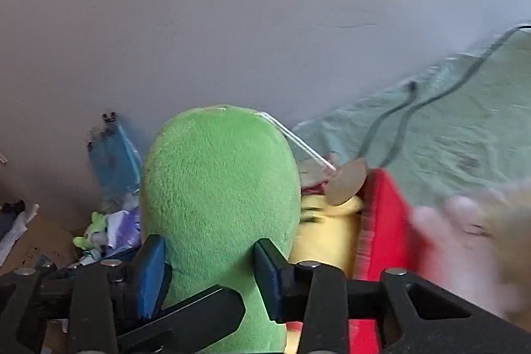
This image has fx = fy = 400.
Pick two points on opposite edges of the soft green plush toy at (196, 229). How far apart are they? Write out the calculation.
Actual size ≈ 5.8 cm
Endpoints: (142, 231), (296, 227)
Size in the image = sqrt((296 - 142)^2 + (231 - 227)^2) = 154 px
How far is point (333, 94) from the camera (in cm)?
72.8
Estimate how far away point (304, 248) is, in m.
0.268
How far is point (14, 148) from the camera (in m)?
1.619
